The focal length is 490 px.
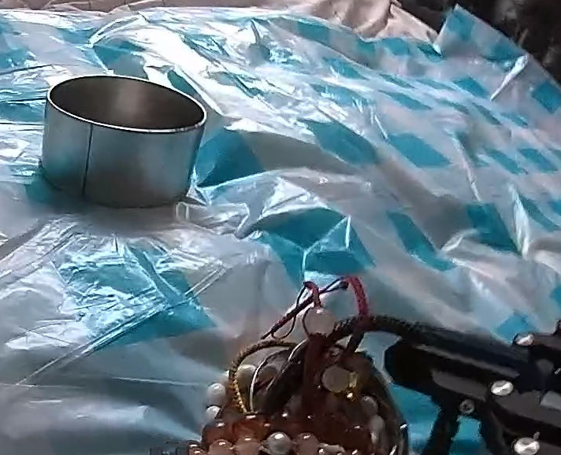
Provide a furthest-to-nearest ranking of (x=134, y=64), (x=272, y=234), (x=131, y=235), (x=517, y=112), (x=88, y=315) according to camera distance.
(x=517, y=112) > (x=134, y=64) > (x=272, y=234) > (x=131, y=235) > (x=88, y=315)

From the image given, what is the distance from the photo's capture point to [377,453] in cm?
15.7

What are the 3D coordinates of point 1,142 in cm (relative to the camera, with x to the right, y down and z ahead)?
(-17.6, -6.4, 27.8)

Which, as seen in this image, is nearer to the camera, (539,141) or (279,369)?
(279,369)

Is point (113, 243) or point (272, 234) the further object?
point (272, 234)

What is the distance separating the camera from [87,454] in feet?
0.467

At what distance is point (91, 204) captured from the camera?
259mm

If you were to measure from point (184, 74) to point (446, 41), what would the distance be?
27.41 inches

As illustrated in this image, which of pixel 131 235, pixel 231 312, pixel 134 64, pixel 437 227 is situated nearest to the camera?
pixel 231 312

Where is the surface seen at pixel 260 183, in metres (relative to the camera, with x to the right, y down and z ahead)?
(-0.013, -0.029, 0.323)

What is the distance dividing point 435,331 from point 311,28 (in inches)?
24.59

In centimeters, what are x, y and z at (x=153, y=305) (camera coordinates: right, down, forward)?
(-5.4, 3.3, 20.1)

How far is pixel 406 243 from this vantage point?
1.060 feet

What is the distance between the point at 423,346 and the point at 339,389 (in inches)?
1.37

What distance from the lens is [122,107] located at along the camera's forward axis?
0.319m

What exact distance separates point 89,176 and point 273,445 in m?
0.185

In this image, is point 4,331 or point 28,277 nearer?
point 4,331

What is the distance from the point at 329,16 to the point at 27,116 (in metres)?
0.688

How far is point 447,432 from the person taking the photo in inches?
6.10

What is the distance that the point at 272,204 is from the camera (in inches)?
11.92

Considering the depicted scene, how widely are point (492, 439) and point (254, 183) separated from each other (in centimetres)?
22.8

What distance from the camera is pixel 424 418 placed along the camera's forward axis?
207mm

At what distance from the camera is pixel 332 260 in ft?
0.888
